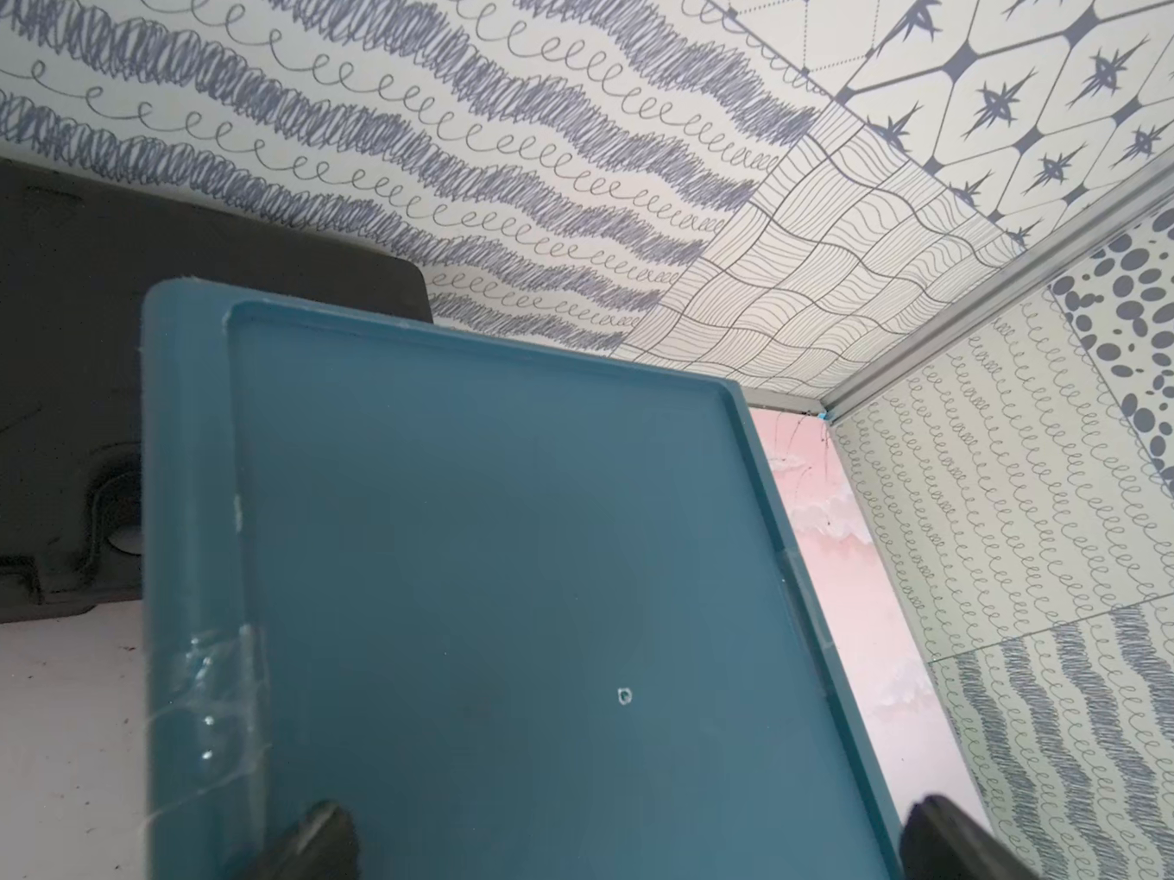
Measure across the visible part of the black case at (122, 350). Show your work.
Physical size: about 19.9 cm
Endpoints: (66, 615), (155, 196)
Size in the image = sqrt((155 - 66)^2 + (615 - 196)^2) = 428 px
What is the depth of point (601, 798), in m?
0.13
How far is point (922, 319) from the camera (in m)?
0.70
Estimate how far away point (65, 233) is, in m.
0.26
